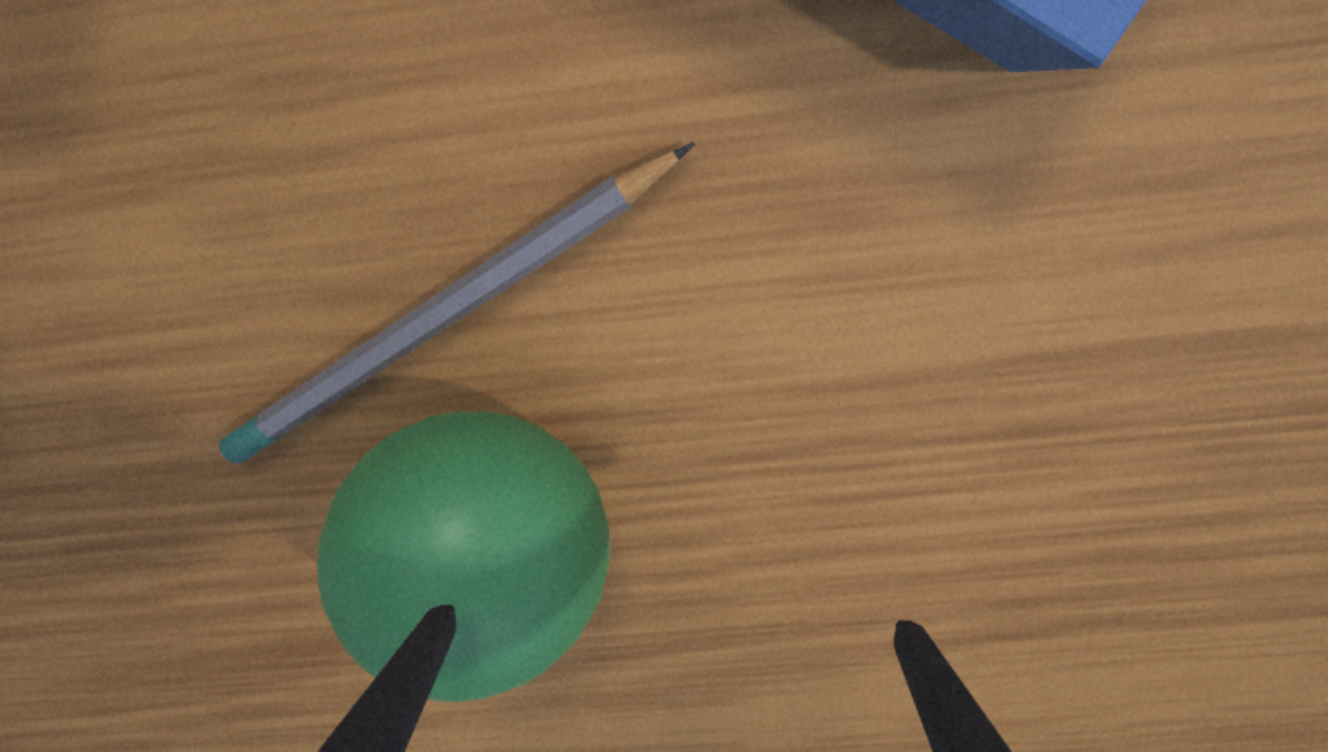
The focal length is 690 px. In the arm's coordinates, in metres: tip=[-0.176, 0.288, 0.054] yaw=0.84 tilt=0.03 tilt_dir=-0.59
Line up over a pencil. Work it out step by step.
Pencil: at (448, 306)
Going straight down, the gripper lands at: (677, 429)
Gap right in the image ≈ -0.048 m
Gap up in the image ≈ 0.031 m
Image right, in the arm's axes = (cos(yaw), sin(yaw)) = (cos(0.84), sin(0.84)) = (0.667, 0.745)
Image up, in the arm's axes = (-sin(yaw), cos(yaw)) = (-0.745, 0.667)
Move = gap right × image right + gap up × image up = -0.048 × (0.667, 0.745) + 0.031 × (-0.745, 0.667) = (-0.055, -0.015) m
New position = tip + move = (-0.176, 0.288) + (-0.055, -0.015) = (-0.231, 0.273) m
Length of the move = √((-0.055)² + (-0.015)²) = 0.057 m
Lined up before moving (within 0.02 m)? 0.057 ≥ 0.02, so no
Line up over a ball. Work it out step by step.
Ball: at (467, 547)
Going straight down, the gripper lands at: (677, 429)
Gap right in the image ≈ -0.035 m
Gap up in the image ≈ 0.003 m
Image right, in the arm's axes = (cos(yaw), sin(yaw)) = (cos(0.84), sin(0.84)) = (0.667, 0.745)
Image up, in the arm's axes = (-sin(yaw), cos(yaw)) = (-0.745, 0.667)
Move = gap right × image right + gap up × image up = -0.035 × (0.667, 0.745) + 0.003 × (-0.745, 0.667) = (-0.026, -0.024) m
New position = tip + move = (-0.176, 0.288) + (-0.026, -0.024) = (-0.202, 0.264) m
Length of the move = √((-0.026)² + (-0.024)²) = 0.035 m
Lined up before moving (within 0.02 m)? 0.035 ≥ 0.02, so no
